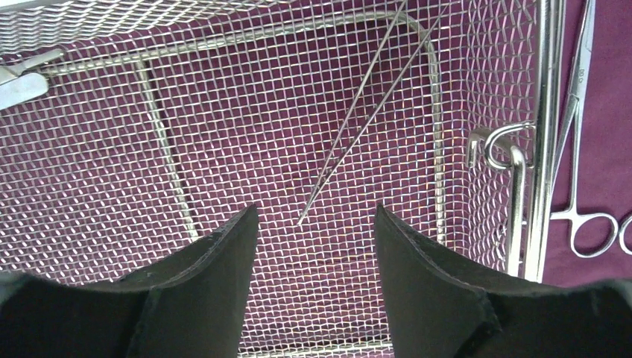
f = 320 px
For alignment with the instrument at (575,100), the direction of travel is right.
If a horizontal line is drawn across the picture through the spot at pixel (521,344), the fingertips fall above it.
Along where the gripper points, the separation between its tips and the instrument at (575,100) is 2.3 inches.
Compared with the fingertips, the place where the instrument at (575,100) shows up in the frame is higher.
